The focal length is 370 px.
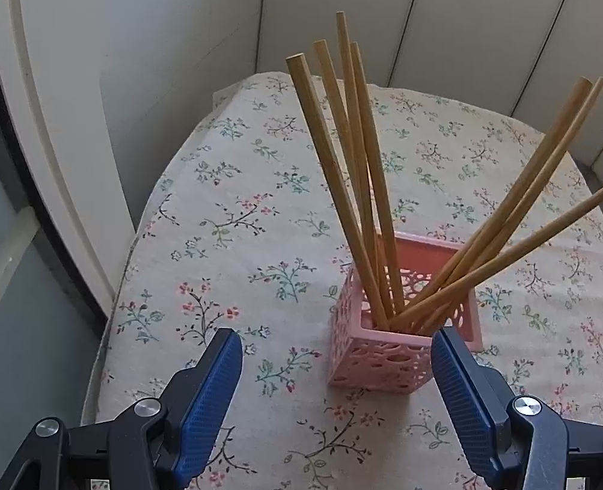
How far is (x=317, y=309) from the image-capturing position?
0.305m

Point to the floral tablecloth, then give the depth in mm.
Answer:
(240, 261), 324 mm

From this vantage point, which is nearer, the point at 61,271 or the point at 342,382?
the point at 61,271

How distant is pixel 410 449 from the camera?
23.7 centimetres

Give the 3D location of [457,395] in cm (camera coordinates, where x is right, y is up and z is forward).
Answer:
(4.1, -4.1, 8.7)

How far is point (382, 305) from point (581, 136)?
122.7 cm

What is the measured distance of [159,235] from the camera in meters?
0.314

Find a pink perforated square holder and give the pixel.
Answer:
[384, 352]

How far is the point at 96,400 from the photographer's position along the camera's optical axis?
0.751 ft

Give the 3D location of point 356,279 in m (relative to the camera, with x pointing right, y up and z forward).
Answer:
(0.031, -0.019, 0.207)

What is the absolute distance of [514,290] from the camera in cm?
34.0

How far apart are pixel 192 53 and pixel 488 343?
64.7cm

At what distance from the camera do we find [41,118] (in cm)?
15.1

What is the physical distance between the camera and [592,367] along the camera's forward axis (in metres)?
0.285

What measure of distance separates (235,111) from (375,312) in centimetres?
34.9

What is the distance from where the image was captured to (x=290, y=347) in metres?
0.280

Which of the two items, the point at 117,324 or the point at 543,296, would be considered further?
the point at 543,296

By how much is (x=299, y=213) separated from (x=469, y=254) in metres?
0.203

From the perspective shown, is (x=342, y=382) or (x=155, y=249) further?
(x=155, y=249)
